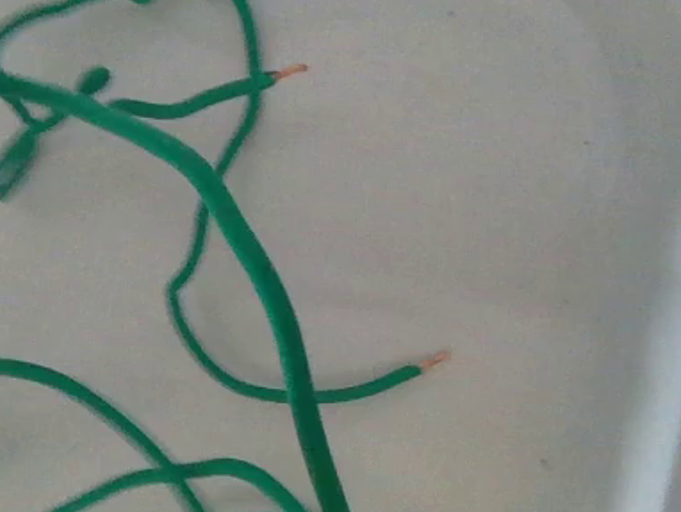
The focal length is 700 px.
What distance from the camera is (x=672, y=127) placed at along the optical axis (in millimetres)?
125

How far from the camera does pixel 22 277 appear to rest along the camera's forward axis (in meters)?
0.167

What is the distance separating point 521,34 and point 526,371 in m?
0.063

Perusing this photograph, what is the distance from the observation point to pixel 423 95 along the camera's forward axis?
0.141 meters

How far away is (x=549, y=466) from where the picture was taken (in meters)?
0.132

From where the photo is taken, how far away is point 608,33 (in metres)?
0.129

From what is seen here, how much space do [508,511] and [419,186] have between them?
6.7 centimetres

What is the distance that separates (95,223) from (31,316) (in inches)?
1.13

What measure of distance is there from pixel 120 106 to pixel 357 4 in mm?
56

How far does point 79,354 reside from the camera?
162 millimetres

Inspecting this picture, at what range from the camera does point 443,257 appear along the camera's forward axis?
14.0 centimetres

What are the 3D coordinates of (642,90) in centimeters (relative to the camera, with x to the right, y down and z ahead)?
(5.3, -2.9, 12.7)

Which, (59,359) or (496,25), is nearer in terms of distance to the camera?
(496,25)

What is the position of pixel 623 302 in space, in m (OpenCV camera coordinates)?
(0.051, 0.008, 0.127)

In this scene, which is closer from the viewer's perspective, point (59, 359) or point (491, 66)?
point (491, 66)

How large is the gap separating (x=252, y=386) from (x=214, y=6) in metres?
0.081

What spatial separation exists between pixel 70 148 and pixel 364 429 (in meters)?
0.092

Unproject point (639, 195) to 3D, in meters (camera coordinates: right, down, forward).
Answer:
(0.054, -0.011, 0.127)

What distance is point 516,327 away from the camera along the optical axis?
0.444 ft

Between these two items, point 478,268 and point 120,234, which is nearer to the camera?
point 478,268

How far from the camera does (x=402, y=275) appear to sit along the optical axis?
142 millimetres
